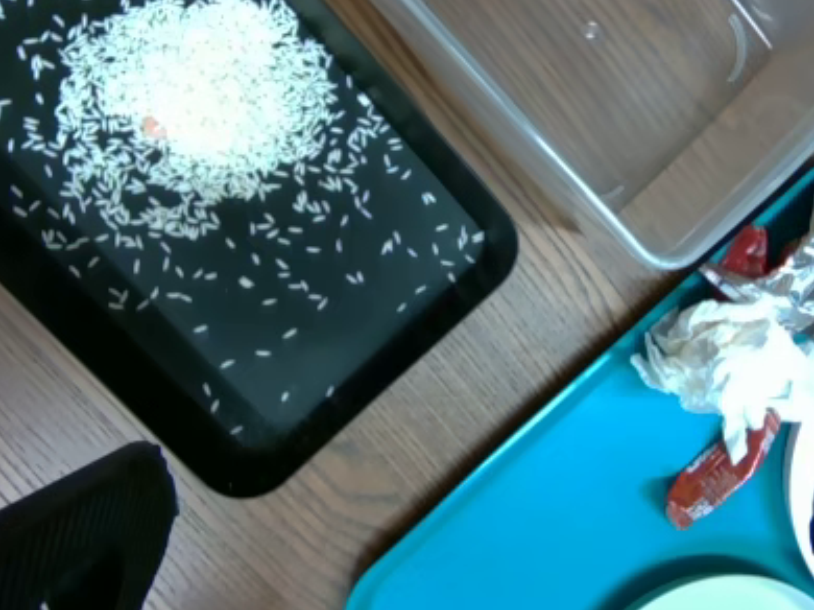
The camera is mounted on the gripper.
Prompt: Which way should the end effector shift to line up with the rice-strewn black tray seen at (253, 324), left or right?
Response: Hmm, left.

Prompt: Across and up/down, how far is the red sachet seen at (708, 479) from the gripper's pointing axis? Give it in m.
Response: Shift 0.120m to the right and 0.214m down.

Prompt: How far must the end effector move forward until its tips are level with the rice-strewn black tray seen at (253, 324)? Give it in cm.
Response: 21.8cm forward.

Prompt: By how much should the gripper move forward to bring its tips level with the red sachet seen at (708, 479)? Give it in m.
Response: About 0.209m.

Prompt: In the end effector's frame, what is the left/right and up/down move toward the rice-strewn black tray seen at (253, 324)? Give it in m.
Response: You'd move 0.122m to the left and 0.118m down.

